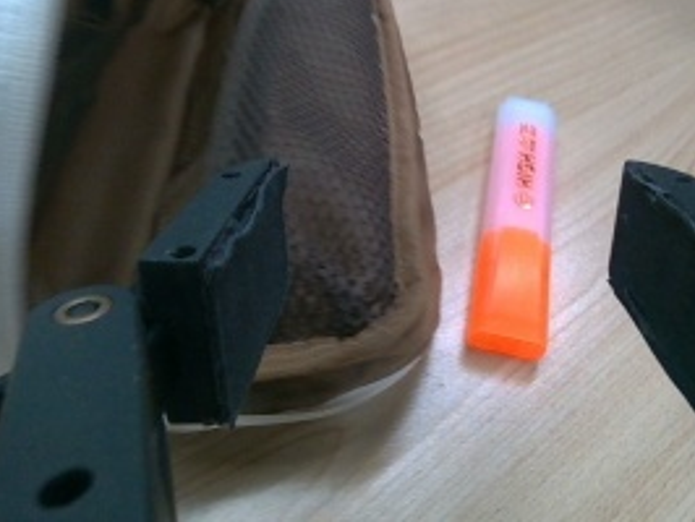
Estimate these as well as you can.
Prompt: Judging by the image, how wide do you think the orange highlighter at x=510, y=314 is (meters)?
Response: 0.023

